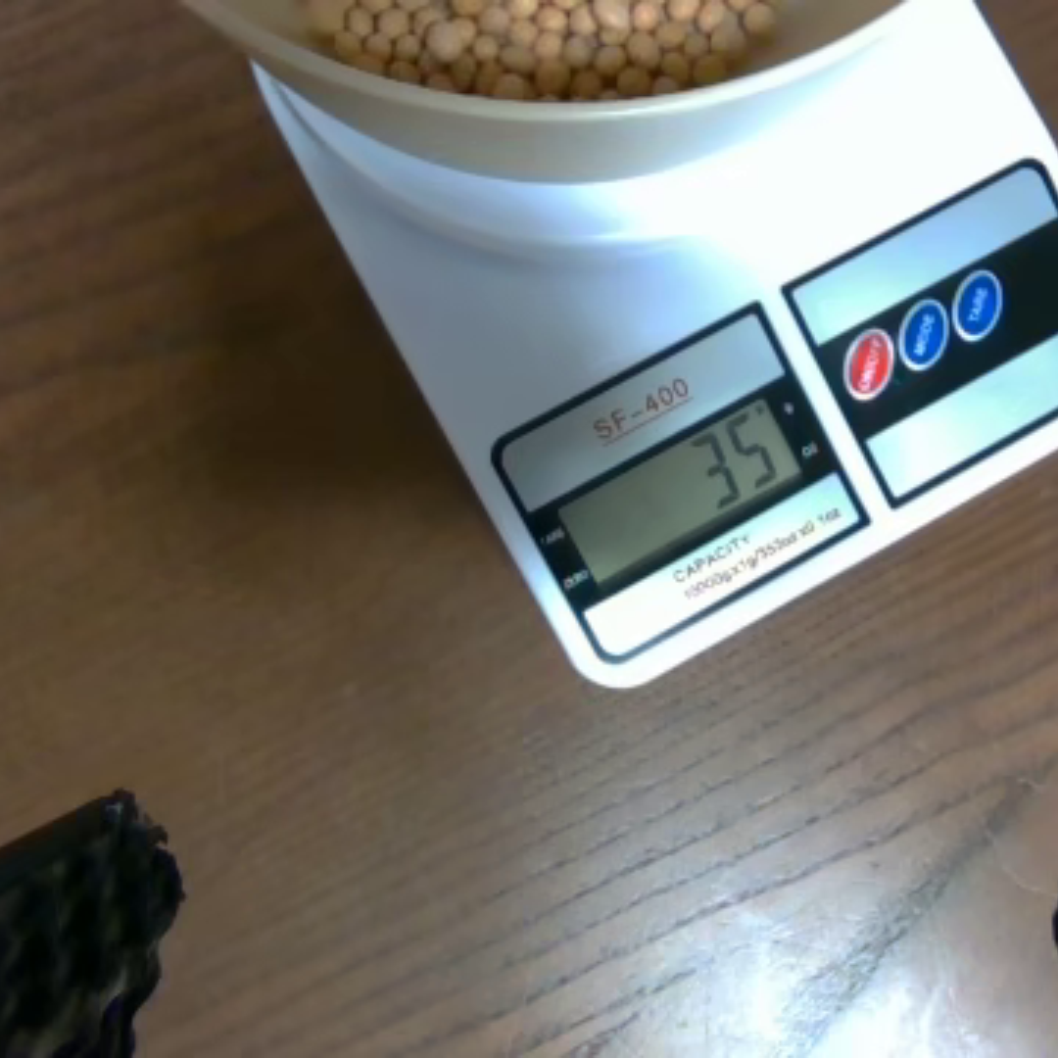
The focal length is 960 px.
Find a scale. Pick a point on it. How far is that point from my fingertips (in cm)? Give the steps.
Where the fingertips would meet: at (614, 868), depth ≈ 9.5 cm
Scale: at (750, 348), depth ≈ 21.3 cm
Forward = object depth - fingertip depth = 21.3 - 9.5 = 11.8 cm
Right of the fingertips ≈ 2.9 cm
Down from the fingertips ≈ -7.4 cm
Distance = √(forward² + right² + down²) = √(11.8² + 2.9² + (-7.4)²) = 14.2 cm
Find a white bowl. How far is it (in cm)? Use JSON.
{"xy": [521, 142], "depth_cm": 13.8}
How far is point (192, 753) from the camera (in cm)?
21.4
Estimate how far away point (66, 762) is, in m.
0.213
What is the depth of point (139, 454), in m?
0.212
